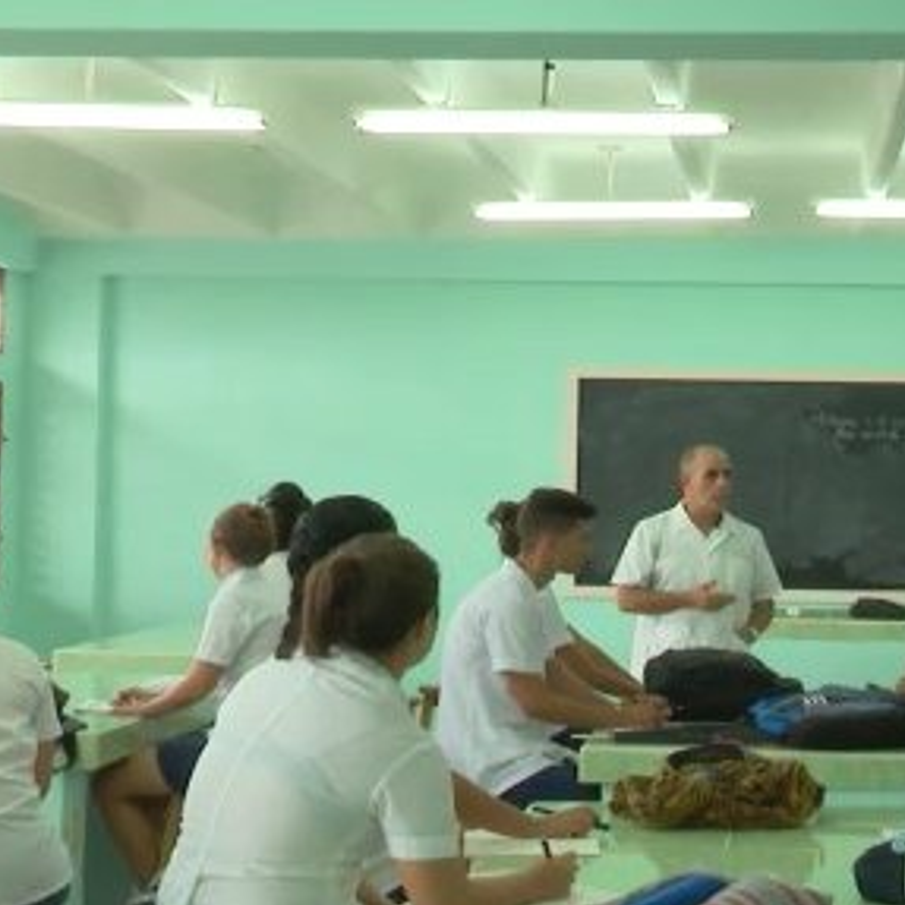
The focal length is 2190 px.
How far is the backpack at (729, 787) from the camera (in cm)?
393.9
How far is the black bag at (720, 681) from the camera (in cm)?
543.0
